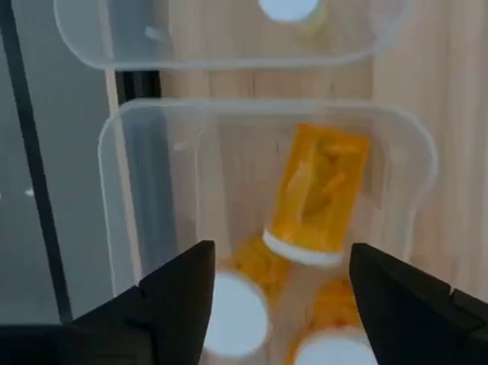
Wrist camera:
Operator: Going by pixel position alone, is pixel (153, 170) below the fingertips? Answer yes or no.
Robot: No.
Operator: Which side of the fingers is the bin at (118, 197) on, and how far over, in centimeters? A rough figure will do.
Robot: Left 10 centimeters.
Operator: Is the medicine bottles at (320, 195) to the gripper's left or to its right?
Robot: Right.
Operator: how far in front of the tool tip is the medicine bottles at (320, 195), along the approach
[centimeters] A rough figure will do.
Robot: Roughly 6 centimeters.
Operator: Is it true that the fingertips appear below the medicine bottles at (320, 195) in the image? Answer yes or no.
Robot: Yes.
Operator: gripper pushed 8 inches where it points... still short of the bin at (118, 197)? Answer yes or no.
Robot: No.
